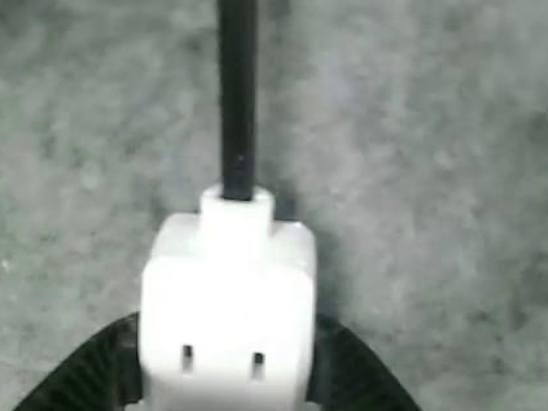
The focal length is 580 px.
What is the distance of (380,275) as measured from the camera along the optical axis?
0.115 metres

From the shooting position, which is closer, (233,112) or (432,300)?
(233,112)

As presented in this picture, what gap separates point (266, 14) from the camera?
0.311 ft

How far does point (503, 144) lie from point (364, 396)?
0.049 m

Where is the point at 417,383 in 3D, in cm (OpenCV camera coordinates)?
(3.1, 3.8, 12.6)

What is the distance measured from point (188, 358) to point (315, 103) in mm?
50

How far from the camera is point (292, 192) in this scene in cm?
10.7

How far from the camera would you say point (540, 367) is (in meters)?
0.123

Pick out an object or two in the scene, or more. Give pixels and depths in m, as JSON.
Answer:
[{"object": "white two-slot socket block", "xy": [228, 272], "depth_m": 0.096}, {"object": "grey felt mat", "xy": [492, 121], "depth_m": 0.102}]

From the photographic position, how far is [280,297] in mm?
96

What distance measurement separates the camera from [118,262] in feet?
0.374

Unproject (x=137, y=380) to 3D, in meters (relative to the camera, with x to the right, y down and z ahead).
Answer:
(-0.026, 0.033, 0.107)

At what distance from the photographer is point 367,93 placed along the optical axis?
100 mm

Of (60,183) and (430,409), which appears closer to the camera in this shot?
(60,183)

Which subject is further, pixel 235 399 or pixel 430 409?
pixel 430 409

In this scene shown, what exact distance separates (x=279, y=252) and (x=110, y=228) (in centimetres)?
3.5

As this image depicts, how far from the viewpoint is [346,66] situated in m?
0.098

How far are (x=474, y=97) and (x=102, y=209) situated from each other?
69 mm
